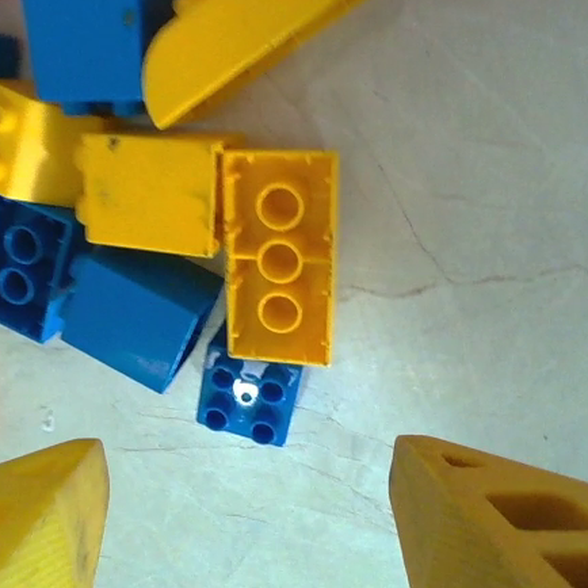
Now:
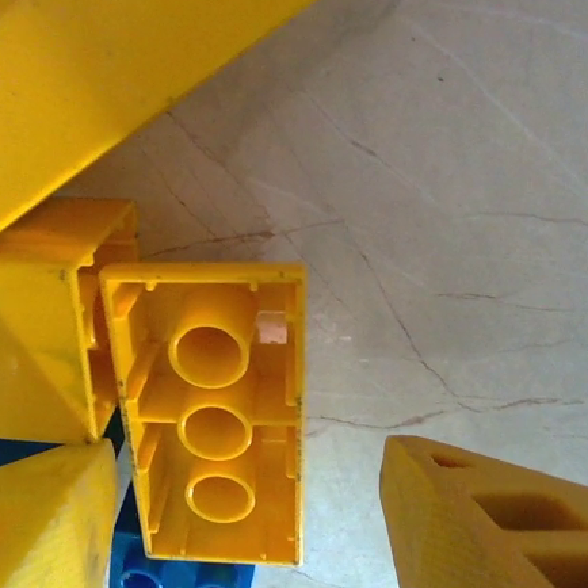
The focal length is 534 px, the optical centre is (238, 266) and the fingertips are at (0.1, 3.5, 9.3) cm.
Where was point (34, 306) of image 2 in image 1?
[190, 166]
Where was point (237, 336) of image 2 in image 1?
[297, 195]
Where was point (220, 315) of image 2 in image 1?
[288, 180]
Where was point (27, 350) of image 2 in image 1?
[182, 193]
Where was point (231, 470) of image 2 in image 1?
[287, 292]
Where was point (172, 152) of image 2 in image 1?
[268, 101]
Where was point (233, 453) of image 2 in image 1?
[290, 277]
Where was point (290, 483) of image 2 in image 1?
[324, 301]
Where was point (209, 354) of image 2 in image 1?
[280, 209]
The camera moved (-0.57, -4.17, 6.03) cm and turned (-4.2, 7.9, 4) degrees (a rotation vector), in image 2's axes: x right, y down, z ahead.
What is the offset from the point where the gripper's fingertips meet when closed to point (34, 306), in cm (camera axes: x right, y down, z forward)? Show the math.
Match in image 1: (190, 166)
Lens distortion: small
With the camera's turn undone = (190, 166) rotated by (4.2, -7.9, -4) degrees = (104, 128)
Parallax in y = 128 - 306 = -178 px
Pixels from centre = 128 - 266 = -138 px
Depth = (focal length · move down - pixels from centre · move ahead) / parallax = (534 · (-4.17) - (-138) · 6.03) / (-178) = (-2226.78 - (-832.14)) / (-178) = -1394.64 / (-178) = 7.8 cm
Right of the camera = (x - centre x) · depth / focal length = (34 - 238) · 7.8 / 534 = -3.0 cm
Down from the camera = (y - centre y) · depth / focal length = (306 - 266) · 7.8 / 534 = 0.6 cm
From the fingertips = (right, down, depth) - fingertips = (-3.0, 0.6, 7.8) - (0.1, 3.5, 9.3) = (-3.1, -2.9, -1.5) cm
Would closing now pinch that exact spot? no
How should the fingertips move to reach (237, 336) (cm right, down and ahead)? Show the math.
Match in image 1: (297, 195)
Lens distortion: small
With the camera's turn undone = (297, 195) rotated by (4.2, -7.9, -4) degrees = (217, 154)
Parallax in y = 154 - 336 = -182 px
Pixels from centre = 154 - 266 = -112 px
Depth = (focal length · move down - pixels from centre · move ahead) / parallax = (534 · (-4.17) - (-112) · 6.03) / (-182) = (-2226.78 - (-675.36)) / (-182) = -1551.42 / (-182) = 8.5 cm
Right of the camera = (x - centre x) · depth / focal length = (237 - 238) · 8.5 / 534 = 0.0 cm
Down from the camera = (y - centre y) · depth / focal length = (336 - 266) · 8.5 / 534 = 1.1 cm
From the fingertips = (right, down, depth) - fingertips = (0.0, 1.1, 8.5) - (0.1, 3.5, 9.3) = (-0.1, -2.4, -0.8) cm
Would closing now pinch that exact spot? no
